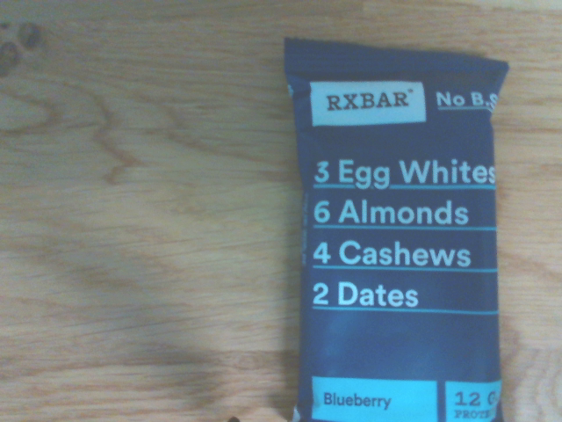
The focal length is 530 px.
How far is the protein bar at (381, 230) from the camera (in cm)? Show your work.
Physical span ≈ 5.9 cm
Opposite edges: (302, 230), (496, 230)
Span in the image = 496 − 302 = 194 px
Depth = focal length × physical span ÷ span in the image = 530 × 5.9 ÷ 194 = 16.1 cm
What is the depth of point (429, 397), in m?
0.156
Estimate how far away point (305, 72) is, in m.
0.174
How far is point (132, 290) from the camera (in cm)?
17.4
